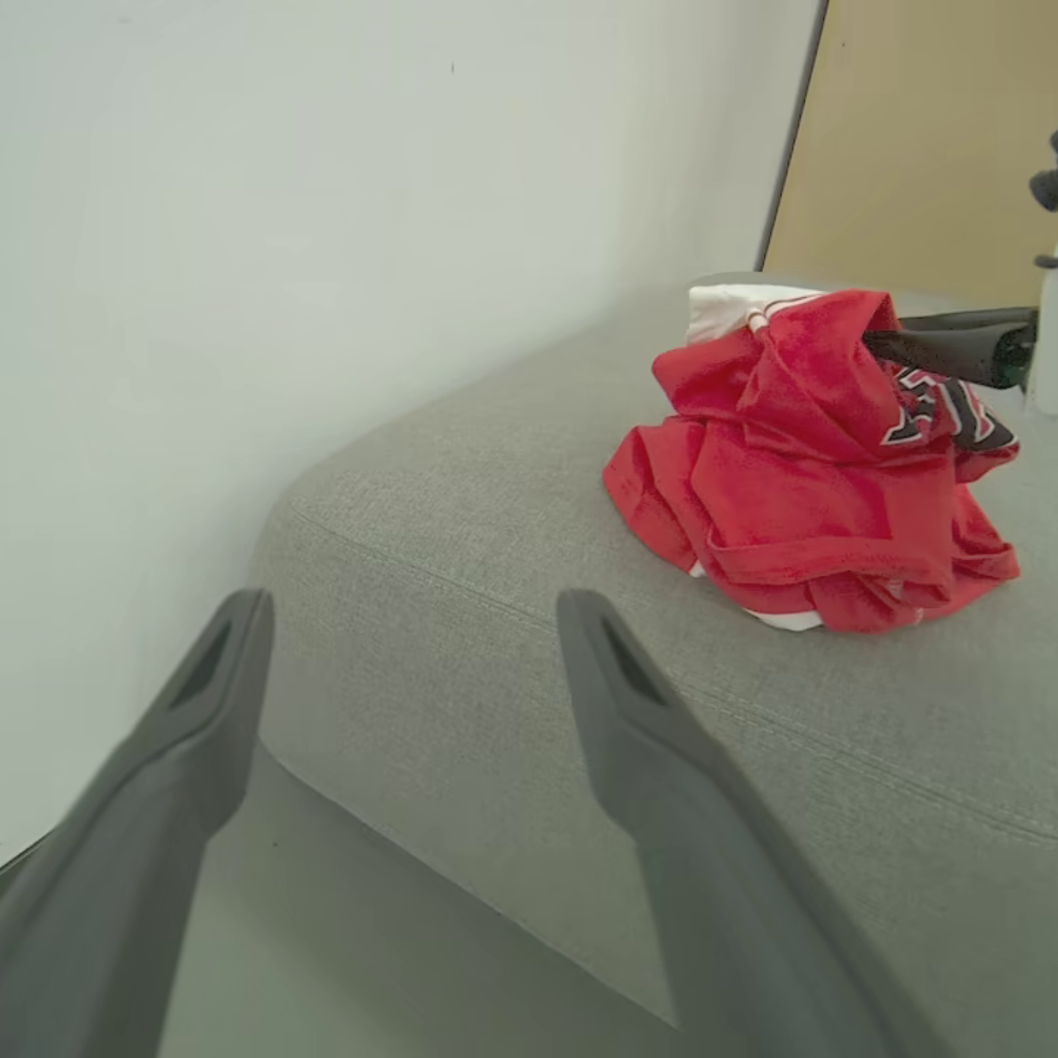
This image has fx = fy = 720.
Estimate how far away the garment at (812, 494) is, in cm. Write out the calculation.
Actual size: about 15.7 cm
Opposite edges: (806, 624), (822, 294)
Size in the image = sqrt((822 - 806)^2 + (624 - 294)^2) = 330 px
Distance = focal length * actual size / size in the image = 720 * 15.7 / 330 = 34.3 cm
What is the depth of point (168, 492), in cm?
56.3
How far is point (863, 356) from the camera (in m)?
0.326
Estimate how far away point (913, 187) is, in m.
1.361
